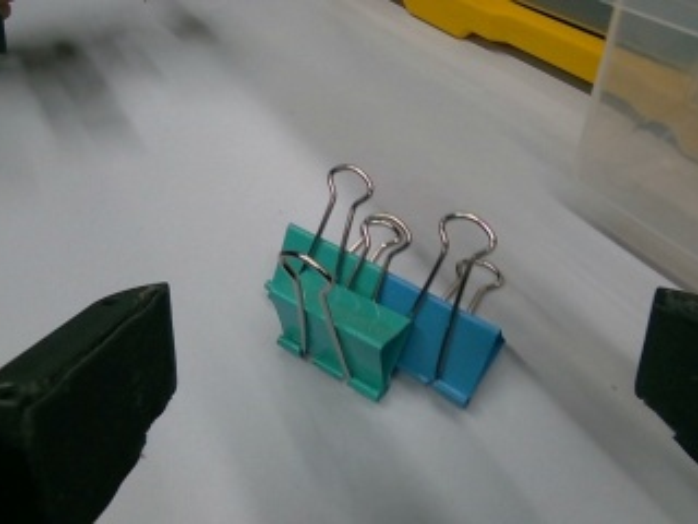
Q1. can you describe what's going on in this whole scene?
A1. a few green and blue binder clips with silver wire handles are standing together on a pale surface, between two dark gripper fingers. behind them on the right there's part of a see-through plastic container, and something yellow is at the top.

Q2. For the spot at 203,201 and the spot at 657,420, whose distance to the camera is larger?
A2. The spot at 203,201.

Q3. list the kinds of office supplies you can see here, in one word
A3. clips

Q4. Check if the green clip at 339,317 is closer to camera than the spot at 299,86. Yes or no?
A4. Yes.

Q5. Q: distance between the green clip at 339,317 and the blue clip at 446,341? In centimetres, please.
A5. Approx. 3.4 cm.

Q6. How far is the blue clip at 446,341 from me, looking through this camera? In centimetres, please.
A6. Approx. 14.5 cm.

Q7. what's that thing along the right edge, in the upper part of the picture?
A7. a clear plastic container

